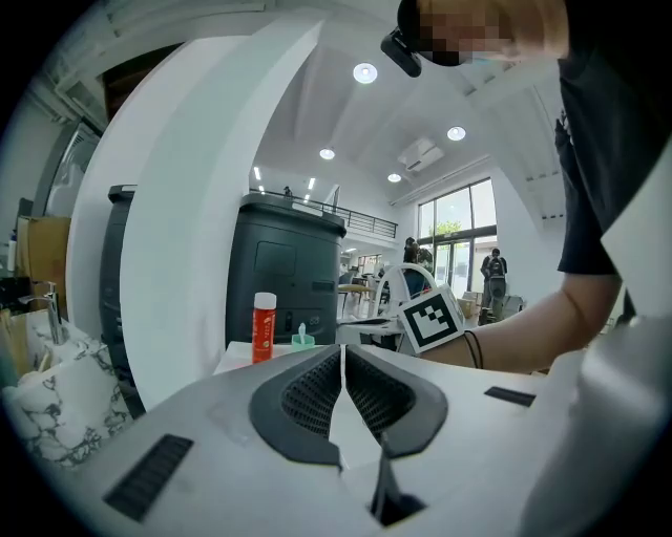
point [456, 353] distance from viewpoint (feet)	0.6
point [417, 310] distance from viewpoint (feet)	0.6
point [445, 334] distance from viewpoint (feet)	0.5
